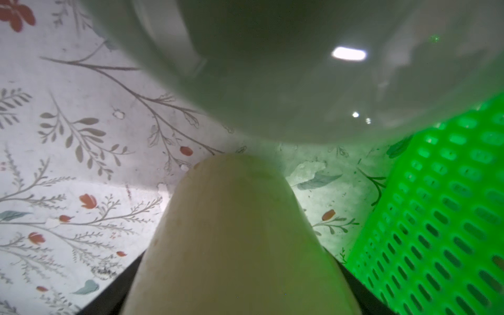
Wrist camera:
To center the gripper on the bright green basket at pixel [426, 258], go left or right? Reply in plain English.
The side of the gripper that the bright green basket is on is the right.

